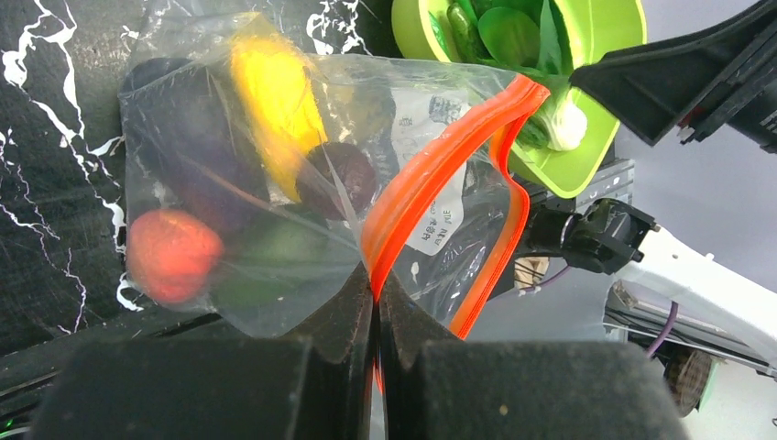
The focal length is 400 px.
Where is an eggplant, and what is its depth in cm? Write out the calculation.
Pixel: (190, 144)
Endpoints: (158, 58), (222, 235)
Span in the image = √((222 − 158)² + (235 − 58)²) = 188 px
Real span ≈ 13.4 cm
Depth = focal length × real span / span in the image = 400 × 13.4 / 188 = 28.5 cm
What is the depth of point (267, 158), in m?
0.252
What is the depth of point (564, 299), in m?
0.691
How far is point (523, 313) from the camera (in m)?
0.628
